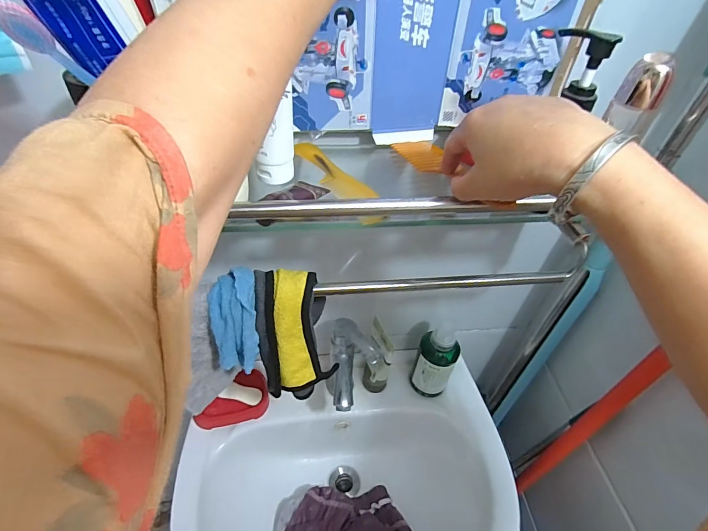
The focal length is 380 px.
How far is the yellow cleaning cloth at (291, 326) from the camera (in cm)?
44.8
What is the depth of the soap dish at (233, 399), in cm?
69.0
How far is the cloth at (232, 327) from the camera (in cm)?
42.0
